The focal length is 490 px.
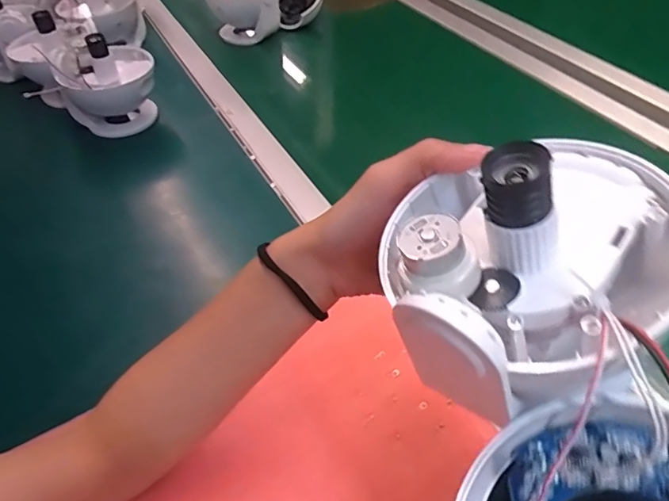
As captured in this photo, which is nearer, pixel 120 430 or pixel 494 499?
pixel 494 499

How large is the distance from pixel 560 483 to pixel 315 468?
0.659 ft

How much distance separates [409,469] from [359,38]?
1.168m

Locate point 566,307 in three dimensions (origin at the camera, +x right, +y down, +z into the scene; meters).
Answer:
(0.086, 0.021, 0.183)

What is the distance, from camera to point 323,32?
1.213 metres

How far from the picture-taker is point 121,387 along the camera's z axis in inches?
12.01

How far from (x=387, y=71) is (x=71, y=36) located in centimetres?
93.6

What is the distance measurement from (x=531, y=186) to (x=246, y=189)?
45.5cm

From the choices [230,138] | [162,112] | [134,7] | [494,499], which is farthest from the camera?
[134,7]

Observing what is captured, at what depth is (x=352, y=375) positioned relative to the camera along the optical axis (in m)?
0.393

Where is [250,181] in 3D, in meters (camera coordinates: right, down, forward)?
(-0.101, -0.083, 0.590)

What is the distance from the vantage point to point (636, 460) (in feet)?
0.603

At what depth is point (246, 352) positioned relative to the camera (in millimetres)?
294

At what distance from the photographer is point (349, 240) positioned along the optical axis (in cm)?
26.2

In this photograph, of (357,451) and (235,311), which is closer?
(235,311)

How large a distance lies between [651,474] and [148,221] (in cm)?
49.6

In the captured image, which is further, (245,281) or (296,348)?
(296,348)

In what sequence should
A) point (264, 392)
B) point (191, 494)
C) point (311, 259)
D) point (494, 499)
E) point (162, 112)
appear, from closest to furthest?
point (494, 499), point (311, 259), point (191, 494), point (264, 392), point (162, 112)

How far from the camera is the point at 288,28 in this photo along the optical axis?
34.64 inches

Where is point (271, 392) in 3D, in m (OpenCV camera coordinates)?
(-0.048, 0.109, 0.377)

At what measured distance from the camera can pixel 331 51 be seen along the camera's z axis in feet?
4.281

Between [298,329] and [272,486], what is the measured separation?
12.5 centimetres

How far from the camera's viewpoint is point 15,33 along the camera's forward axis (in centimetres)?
69.6
